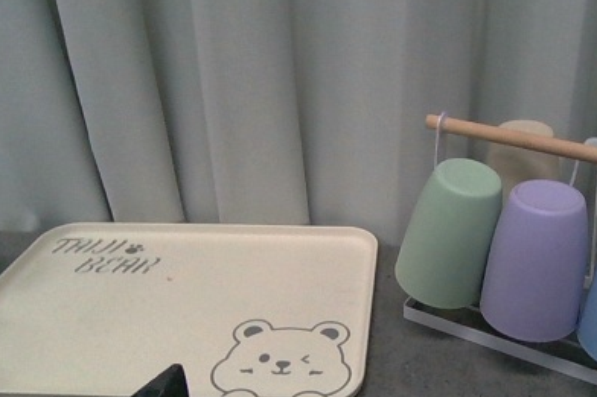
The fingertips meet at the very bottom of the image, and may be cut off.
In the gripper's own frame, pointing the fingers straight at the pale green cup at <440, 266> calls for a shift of 4.3 centimetres right and 18.9 centimetres down.
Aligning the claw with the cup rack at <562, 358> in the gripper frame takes 14.5 centimetres right and 26.0 centimetres down.
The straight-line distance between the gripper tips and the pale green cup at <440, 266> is 38.7 centimetres.
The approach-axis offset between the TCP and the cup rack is 30.9 centimetres.
